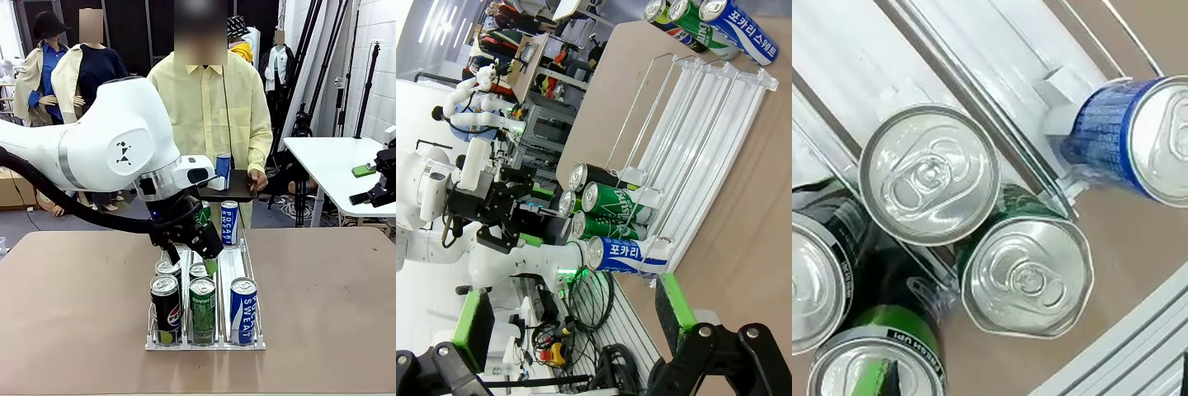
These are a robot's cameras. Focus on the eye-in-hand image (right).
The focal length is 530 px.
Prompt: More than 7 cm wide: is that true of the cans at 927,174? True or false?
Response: False

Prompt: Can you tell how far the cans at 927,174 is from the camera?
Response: ~18 cm

